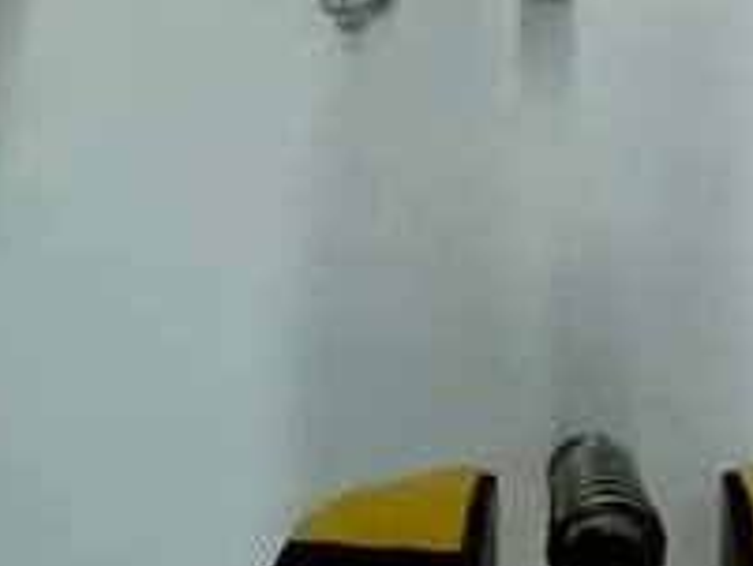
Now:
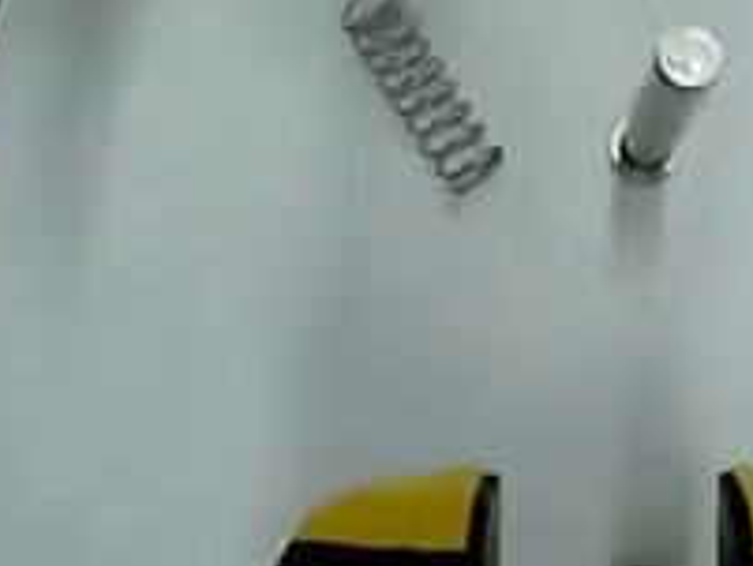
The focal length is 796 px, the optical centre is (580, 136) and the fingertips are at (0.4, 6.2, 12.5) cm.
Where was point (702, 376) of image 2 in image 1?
[637, 234]
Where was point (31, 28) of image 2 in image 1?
out of view
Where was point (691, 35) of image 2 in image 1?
out of view
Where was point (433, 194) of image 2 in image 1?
[327, 39]
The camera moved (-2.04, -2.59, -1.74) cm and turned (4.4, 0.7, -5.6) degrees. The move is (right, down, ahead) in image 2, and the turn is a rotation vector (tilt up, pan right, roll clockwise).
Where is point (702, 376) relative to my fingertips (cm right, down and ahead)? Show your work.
Match in image 1: (637, 234)
Lens distortion: too large to triangulate
Depth by eye ~ 17.4 cm
Right of the camera ~ 2.8 cm
Down from the camera ~ 5.5 cm
From the fingertips = (right, down, depth) - fingertips = (2.8, 5.5, 17.4) - (0.4, 6.2, 12.5) = (2.4, -0.7, 4.9) cm
If I closed now, would that point be between the fingertips? no
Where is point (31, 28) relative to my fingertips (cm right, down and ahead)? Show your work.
Match in image 1: out of view, so can't triangulate
Depth by eye ~ 19.1 cm
Right of the camera ~ -16.0 cm
Down from the camera ~ -3.1 cm
From the fingertips = (right, down, depth) - fingertips = (-16.0, -3.1, 19.1) - (0.4, 6.2, 12.5) = (-16.4, -9.3, 6.6) cm
If I closed now, would that point be between the fingertips? no
